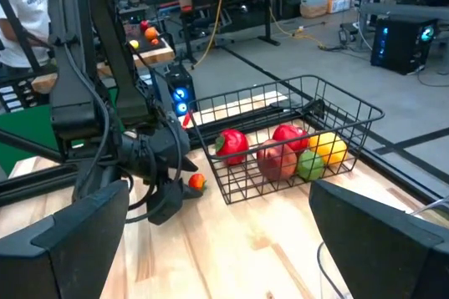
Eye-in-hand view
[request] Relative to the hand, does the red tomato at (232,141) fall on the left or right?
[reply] right
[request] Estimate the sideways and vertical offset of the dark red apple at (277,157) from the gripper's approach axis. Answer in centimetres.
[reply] right: 11.9, down: 12.2
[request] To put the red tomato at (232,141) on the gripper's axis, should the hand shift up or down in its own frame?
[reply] down
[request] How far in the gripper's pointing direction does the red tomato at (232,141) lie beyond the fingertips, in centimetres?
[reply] 40.2
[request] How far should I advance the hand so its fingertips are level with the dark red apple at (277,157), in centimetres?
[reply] 32.9
